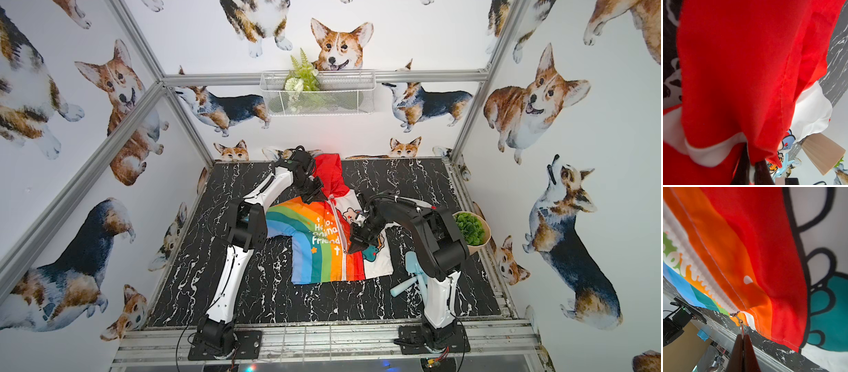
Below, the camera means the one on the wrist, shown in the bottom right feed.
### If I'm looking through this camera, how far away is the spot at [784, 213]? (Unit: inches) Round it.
2 in

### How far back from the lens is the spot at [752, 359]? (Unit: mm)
65 mm

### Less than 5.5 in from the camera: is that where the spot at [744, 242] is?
Yes

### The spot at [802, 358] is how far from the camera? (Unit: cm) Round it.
17 cm

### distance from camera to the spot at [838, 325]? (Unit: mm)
81 mm

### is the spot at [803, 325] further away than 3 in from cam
Yes

